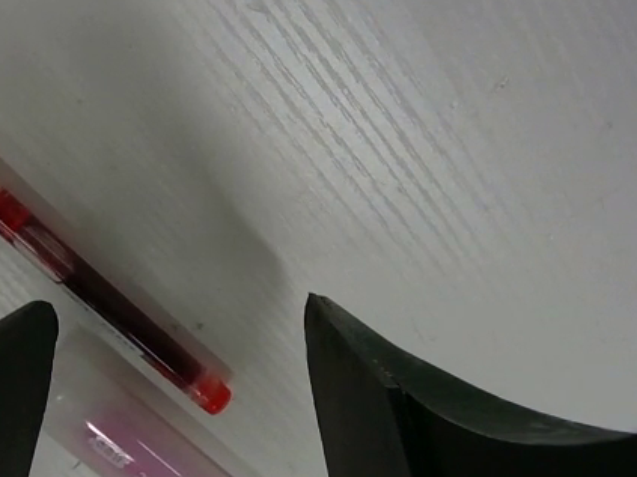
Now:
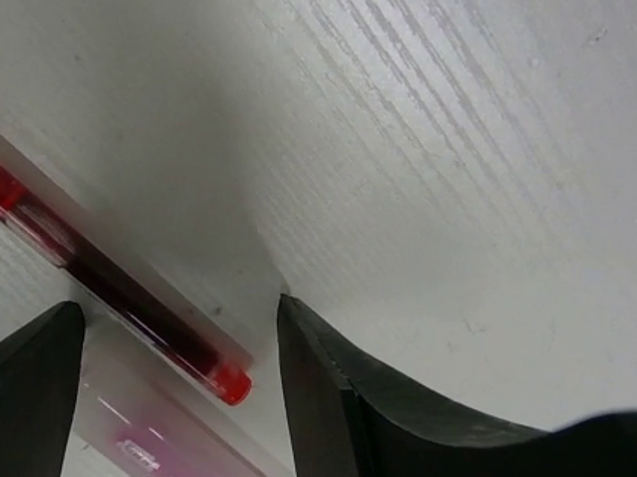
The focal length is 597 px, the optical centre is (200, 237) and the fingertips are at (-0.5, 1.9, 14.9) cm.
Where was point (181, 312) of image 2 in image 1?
[166, 327]
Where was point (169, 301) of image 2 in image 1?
[156, 317]
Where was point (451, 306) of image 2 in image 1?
[404, 317]
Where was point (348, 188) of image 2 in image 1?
[309, 212]
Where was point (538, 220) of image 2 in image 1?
[471, 238]
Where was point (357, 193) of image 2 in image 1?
[317, 216]
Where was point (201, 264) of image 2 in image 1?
[183, 283]
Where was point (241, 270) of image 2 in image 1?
[219, 288]
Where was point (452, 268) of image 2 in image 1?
[403, 282]
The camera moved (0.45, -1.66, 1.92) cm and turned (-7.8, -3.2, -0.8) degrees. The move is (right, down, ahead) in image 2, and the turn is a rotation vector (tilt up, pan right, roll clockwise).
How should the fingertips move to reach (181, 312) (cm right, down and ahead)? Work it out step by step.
Same point in image 1: (166, 327)
Lens distortion: small
With the camera's turn undone = (166, 327) rotated by (7.8, 3.2, 0.8) degrees = (199, 245)
Shift in y = 245 - 312 = -67 px
Pixels from centre = 245 - 237 = 8 px
Depth = (focal length * move down - pixels from centre * move ahead) / shift = (597 * (-1.66) - 8 * 1.92) / (-67) = (-991.02 - 15.36) / (-67) = -1006.38 / (-67) = 15.0 cm
Right of the camera = (x - centre x) * depth / focal length = (181 - 200) * 15.0 / 597 = -0.5 cm
Down from the camera = (y - centre y) * depth / focal length = (312 - 237) * 15.0 / 597 = 1.9 cm
Offset = (right, down, depth) - fingertips = (-0.5, 1.9, 15.0) - (-0.5, 1.9, 14.9) = (0.0, 0.0, 0.1) cm
Would closing now pinch that exact spot? yes
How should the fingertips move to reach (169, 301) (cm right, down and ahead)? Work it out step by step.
Same point in image 1: (156, 317)
Lens distortion: small
With the camera's turn undone = (156, 317) rotated by (7.8, 3.2, 0.8) degrees = (189, 235)
Shift in y = 235 - 301 = -66 px
Pixels from centre = 235 - 237 = -2 px
Depth = (focal length * move down - pixels from centre * move ahead) / shift = (597 * (-1.66) - (-2) * 1.92) / (-66) = (-991.02 - (-3.84)) / (-66) = -987.18 / (-66) = 15.0 cm
Right of the camera = (x - centre x) * depth / focal length = (169 - 200) * 15.0 / 597 = -0.8 cm
Down from the camera = (y - centre y) * depth / focal length = (301 - 237) * 15.0 / 597 = 1.6 cm
Offset = (right, down, depth) - fingertips = (-0.8, 1.6, 15.0) - (-0.5, 1.9, 14.9) = (-0.3, -0.3, 0.1) cm
Would closing now pinch that exact spot? yes
